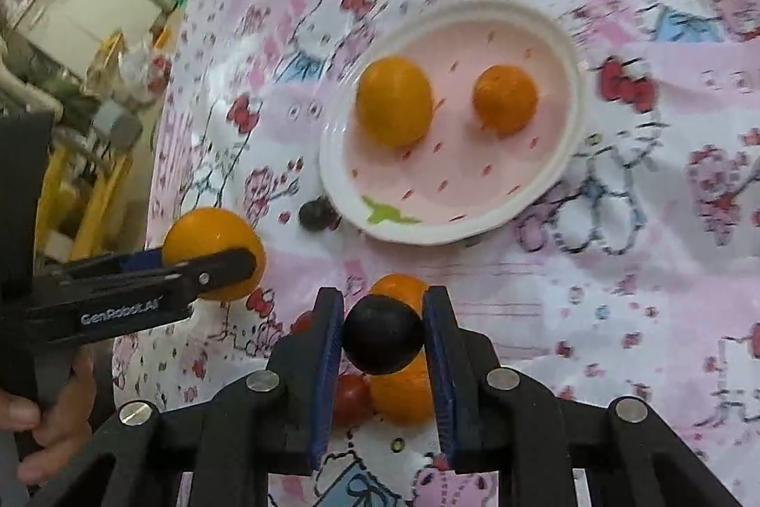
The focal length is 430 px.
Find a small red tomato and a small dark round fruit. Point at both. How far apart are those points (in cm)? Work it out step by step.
Small red tomato: at (354, 399), depth ~ 22.6 cm
Small dark round fruit: at (383, 335), depth ~ 10.9 cm
Offset across the image ~ 8.3 cm
Depth offset = 22.6 - 10.9 = 11.7 cm
Total distance = sqrt(offset across the image**2 + depth offset**2) = sqrt(8.3**2 + 11.7**2) = 14.3 cm
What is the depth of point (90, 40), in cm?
191.3
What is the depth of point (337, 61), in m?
0.37
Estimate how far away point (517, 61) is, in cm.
29.0
